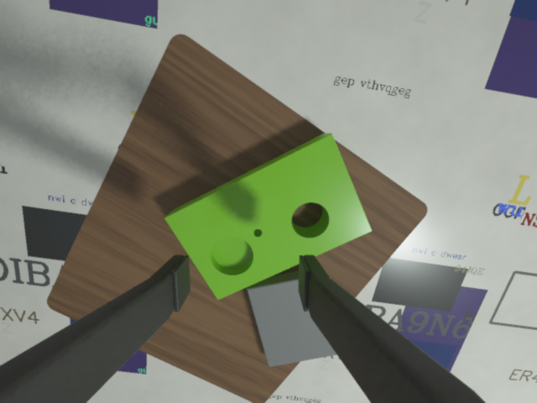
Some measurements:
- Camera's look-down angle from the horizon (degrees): 74°
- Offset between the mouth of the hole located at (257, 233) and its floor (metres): 0.006 m
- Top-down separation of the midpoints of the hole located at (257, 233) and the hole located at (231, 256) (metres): 0.030 m
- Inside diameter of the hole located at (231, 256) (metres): 0.036 m
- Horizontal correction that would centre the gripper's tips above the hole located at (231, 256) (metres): 0.023 m
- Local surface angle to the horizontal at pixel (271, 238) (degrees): 0°
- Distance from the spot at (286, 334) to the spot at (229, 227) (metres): 0.124 m
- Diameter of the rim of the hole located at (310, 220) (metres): 0.030 m
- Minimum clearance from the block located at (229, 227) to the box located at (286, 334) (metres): 0.007 m
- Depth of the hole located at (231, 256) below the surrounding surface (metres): 0.009 m
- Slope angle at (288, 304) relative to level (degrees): 0°
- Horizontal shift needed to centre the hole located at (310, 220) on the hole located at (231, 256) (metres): 0.070 m
